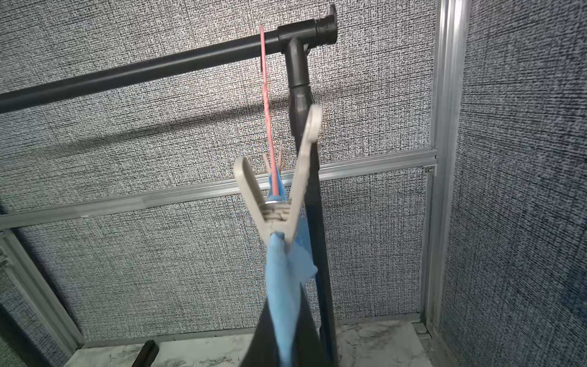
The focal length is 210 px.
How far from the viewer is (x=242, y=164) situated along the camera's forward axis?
9.2cm

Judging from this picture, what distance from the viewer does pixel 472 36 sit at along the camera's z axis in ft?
1.188

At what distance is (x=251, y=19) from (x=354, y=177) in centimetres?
37.1

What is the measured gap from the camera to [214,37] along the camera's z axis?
1.346 feet

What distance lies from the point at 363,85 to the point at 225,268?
22.41 inches

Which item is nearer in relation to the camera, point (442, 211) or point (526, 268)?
point (526, 268)

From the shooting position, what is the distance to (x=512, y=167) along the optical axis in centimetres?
32.8

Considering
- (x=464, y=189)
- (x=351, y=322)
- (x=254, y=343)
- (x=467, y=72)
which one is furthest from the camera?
(x=351, y=322)

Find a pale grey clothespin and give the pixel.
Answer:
(279, 216)

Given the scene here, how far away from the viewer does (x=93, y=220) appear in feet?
1.959

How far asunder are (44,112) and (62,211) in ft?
0.802

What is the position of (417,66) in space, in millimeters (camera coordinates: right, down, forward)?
(252, -200, 392)

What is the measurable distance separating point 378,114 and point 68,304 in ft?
3.687

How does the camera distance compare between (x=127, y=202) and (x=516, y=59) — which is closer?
(x=516, y=59)

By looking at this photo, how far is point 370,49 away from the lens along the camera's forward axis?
1.279ft

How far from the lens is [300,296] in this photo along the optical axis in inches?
3.05

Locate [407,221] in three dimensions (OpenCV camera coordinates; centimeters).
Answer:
(29.3, 9.7, 49.1)

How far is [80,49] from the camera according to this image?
437 mm
